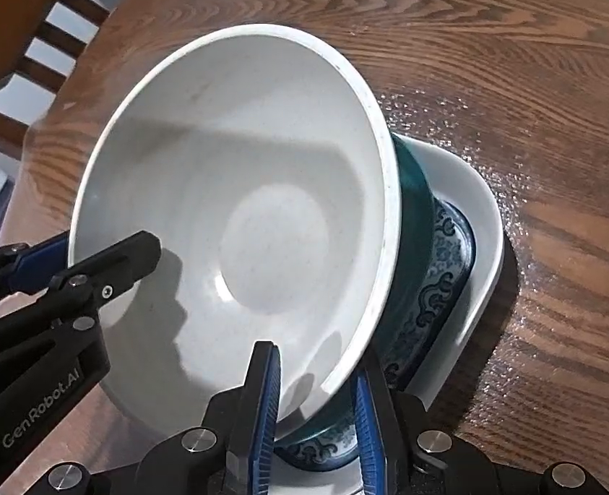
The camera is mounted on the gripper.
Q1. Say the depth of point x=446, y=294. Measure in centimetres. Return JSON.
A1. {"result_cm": 15.3}

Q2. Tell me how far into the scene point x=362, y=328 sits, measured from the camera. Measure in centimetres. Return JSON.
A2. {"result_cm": 10.3}

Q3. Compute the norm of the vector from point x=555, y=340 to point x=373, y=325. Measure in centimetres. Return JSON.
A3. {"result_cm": 9.0}

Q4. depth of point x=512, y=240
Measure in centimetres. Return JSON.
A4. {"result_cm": 16.5}

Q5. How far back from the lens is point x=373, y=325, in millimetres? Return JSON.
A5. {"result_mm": 101}

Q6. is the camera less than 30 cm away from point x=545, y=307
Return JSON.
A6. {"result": true}

